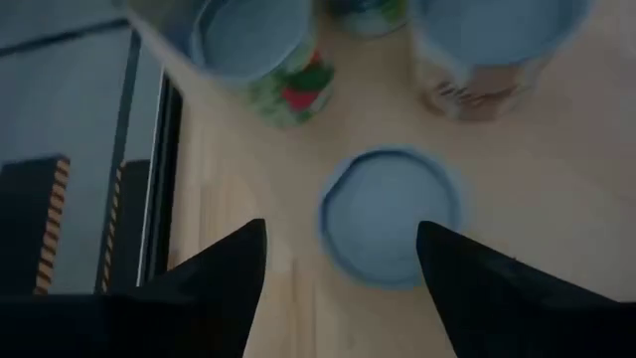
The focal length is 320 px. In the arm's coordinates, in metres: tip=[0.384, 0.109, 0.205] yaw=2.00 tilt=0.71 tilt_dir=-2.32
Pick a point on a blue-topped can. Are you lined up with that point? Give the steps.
Blue-topped can: at (370, 18)
Going straight down, the gripper lands at: (368, 248)
Offset right in the picture ≈ 0.005 m
Offset up in the picture ≈ 0.130 m
Picture right, in the arm's axes = (cos(yaw), sin(yaw)) = (cos(2.00), sin(2.00)) = (-0.416, 0.909)
Picture up, in the arm's axes = (-sin(yaw), cos(yaw)) = (-0.909, -0.416)
Move = offset right × picture right + offset up × picture up = 0.005 × (-0.416, 0.909) + 0.130 × (-0.909, -0.416) = (-0.120, -0.050) m
Goal = tip + move = (0.384, 0.109) + (-0.120, -0.050) = (0.264, 0.059) m
Length of the move = √((-0.120)² + (-0.050)²) = 0.130 m
Lined up (within 0.02 m)? 0.130 ≥ 0.02, so no
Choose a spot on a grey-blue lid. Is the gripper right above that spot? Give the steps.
Grey-blue lid: at (392, 190)
Going straight down, the gripper lands at: (368, 248)
Offset right in the picture ≈ 0.012 m
Offset up in the picture ≈ 0.025 m
Picture right, in the arm's axes = (cos(yaw), sin(yaw)) = (cos(2.00), sin(2.00)) = (-0.416, 0.909)
Picture up, in the arm's axes = (-sin(yaw), cos(yaw)) = (-0.909, -0.416)
Move = offset right × picture right + offset up × picture up = 0.012 × (-0.416, 0.909) + 0.025 × (-0.909, -0.416) = (-0.028, 0.001) m
Goal = tip + move = (0.384, 0.109) + (-0.028, 0.001) = (0.356, 0.110) m
Length of the move = √((-0.028)² + 0.001²) = 0.028 m
Lined up (within 0.02 m)? 0.028 ≥ 0.02, so no
